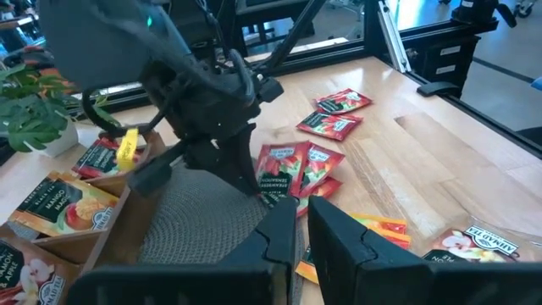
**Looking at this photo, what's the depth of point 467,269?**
Point 467,269 sits about 1.4 inches away.

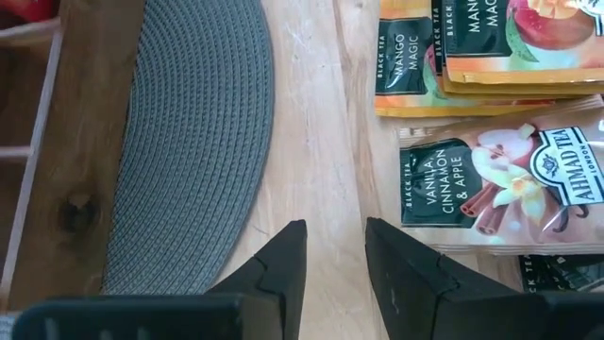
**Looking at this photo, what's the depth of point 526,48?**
Point 526,48 sits about 4.7 inches away.

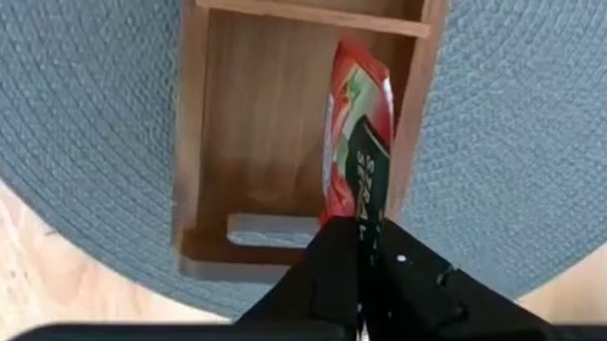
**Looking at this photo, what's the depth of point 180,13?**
Point 180,13 sits about 6.8 inches away.

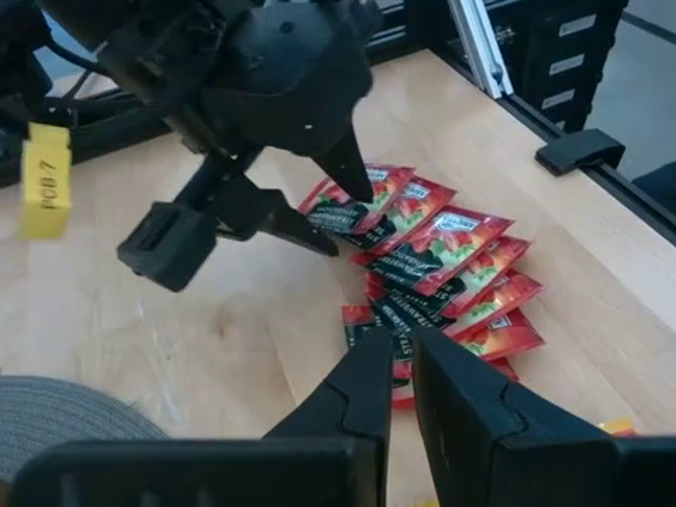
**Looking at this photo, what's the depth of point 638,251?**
Point 638,251 sits about 10.2 inches away.

